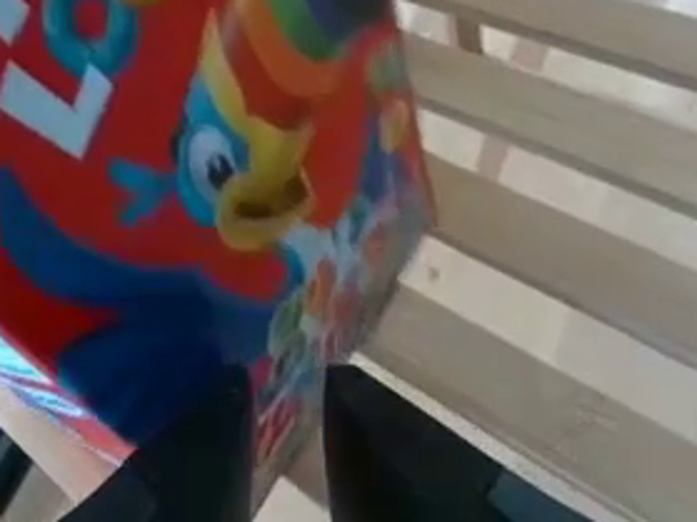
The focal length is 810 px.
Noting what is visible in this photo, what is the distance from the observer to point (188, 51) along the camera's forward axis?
0.089 metres

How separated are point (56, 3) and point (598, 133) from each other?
0.368 ft

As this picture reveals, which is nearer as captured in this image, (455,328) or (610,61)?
(455,328)

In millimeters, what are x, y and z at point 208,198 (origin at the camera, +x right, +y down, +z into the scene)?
(-17, -8, 98)

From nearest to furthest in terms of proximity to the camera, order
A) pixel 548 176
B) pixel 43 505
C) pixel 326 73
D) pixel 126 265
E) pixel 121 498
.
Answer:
1. pixel 121 498
2. pixel 126 265
3. pixel 326 73
4. pixel 43 505
5. pixel 548 176

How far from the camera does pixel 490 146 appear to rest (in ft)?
0.528

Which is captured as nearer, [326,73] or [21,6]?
[21,6]

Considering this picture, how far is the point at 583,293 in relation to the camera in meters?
0.137

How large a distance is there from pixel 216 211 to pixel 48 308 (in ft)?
0.084

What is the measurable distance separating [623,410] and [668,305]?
19mm

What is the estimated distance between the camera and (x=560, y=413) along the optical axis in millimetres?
126

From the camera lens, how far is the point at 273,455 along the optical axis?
0.128 meters

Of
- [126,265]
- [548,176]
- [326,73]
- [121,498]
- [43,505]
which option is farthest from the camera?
[548,176]

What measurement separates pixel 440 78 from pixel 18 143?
0.374ft

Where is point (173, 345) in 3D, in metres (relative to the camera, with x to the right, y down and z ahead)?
(-0.022, 0.011, 0.101)

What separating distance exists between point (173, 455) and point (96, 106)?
0.036m

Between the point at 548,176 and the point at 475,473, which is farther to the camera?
the point at 548,176

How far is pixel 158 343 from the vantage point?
98mm

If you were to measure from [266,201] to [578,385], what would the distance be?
56 millimetres

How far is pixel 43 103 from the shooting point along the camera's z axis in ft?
0.244

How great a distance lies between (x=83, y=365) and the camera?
3.53 inches

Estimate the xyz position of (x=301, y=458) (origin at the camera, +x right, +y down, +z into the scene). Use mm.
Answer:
(-8, 33, 135)

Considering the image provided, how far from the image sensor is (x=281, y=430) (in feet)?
0.424
